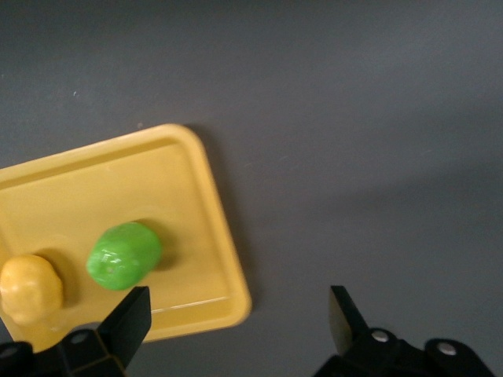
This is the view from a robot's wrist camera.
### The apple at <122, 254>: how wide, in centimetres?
Close to 7.9 cm.

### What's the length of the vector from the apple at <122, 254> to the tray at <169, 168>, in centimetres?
Straight line: 10.9 cm.

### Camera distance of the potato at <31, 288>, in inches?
The depth is 14.1 in.

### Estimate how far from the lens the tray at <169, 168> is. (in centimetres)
35.8 cm from the camera.

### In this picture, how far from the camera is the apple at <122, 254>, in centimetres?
Roughly 31.8 cm.

